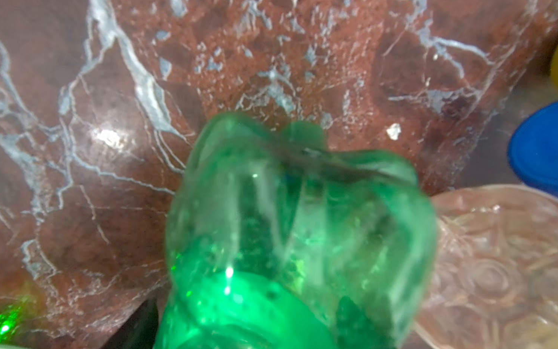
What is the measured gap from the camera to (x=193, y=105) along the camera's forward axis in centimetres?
8.0

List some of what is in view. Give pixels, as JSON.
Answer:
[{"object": "green bottle", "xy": [297, 250]}]

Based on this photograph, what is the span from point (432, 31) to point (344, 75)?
3.3cm

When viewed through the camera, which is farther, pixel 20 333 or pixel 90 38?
pixel 20 333

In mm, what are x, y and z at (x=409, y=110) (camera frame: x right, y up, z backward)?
(49, 23, -104)

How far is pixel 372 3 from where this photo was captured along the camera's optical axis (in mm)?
85

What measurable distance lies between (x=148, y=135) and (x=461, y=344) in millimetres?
110

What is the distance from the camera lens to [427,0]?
0.090 meters

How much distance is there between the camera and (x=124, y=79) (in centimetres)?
7.1

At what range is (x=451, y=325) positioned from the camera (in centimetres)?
8.3

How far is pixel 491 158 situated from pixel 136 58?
0.148 metres

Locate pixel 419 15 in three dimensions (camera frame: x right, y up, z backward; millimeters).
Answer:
(46, 50, -91)

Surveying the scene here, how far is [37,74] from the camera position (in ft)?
0.210

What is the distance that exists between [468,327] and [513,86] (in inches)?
3.54

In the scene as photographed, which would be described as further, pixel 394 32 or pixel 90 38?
pixel 394 32

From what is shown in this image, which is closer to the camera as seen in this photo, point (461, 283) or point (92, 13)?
point (92, 13)

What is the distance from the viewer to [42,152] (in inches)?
2.81

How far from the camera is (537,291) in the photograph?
0.075 m
